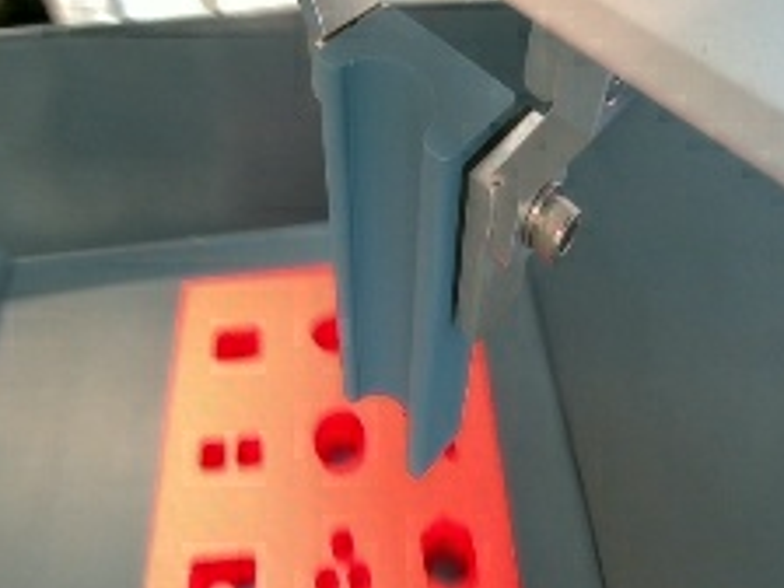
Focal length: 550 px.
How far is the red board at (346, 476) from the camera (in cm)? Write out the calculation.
Physical size ≈ 22.9 cm
Endpoints: (159, 497), (500, 460)
Apparent size = √((500 − 159)² + (497 − 460)²) = 343 px
Distance from the camera = focal length × physical size ÷ apparent size = 550 × 22.9 ÷ 343 = 36.7 cm
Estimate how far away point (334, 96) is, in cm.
12.3
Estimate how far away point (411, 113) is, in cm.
12.2
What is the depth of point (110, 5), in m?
0.469
